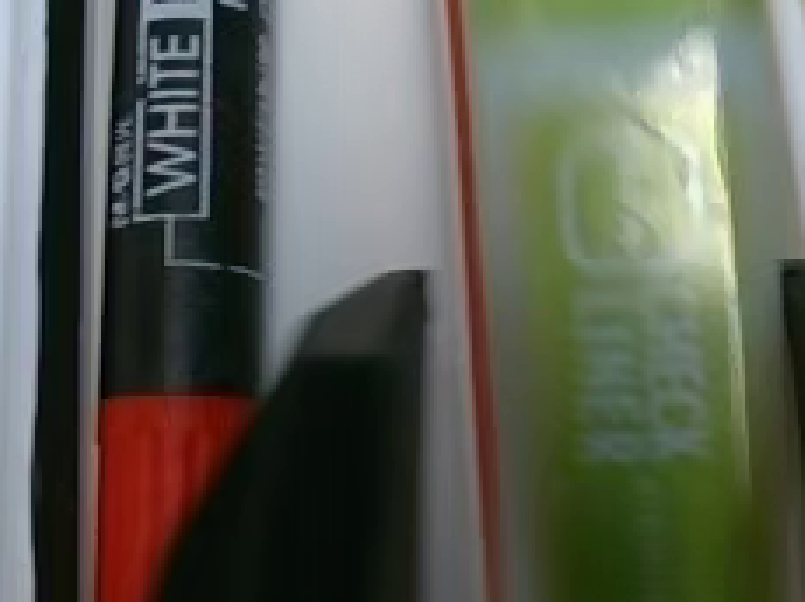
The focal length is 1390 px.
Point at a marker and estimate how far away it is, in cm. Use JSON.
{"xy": [194, 68], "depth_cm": 15.6}
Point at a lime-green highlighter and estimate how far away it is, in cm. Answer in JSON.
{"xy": [659, 519], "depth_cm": 12.4}
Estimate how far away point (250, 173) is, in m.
0.156
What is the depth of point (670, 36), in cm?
12.7
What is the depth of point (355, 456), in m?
0.090
